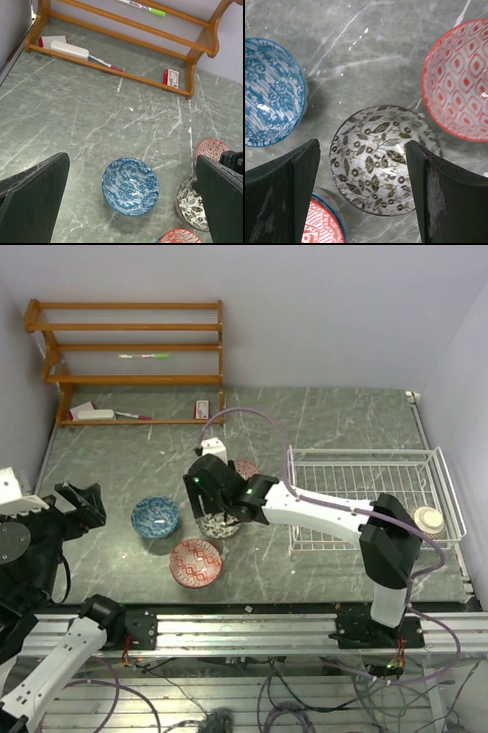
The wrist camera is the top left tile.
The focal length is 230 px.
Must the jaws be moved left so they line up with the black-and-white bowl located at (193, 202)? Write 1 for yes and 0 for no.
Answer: 0
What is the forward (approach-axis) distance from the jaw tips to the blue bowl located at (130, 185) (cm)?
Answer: 15.1
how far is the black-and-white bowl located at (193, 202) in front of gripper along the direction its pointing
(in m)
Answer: 0.137
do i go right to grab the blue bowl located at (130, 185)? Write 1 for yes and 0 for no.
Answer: 0
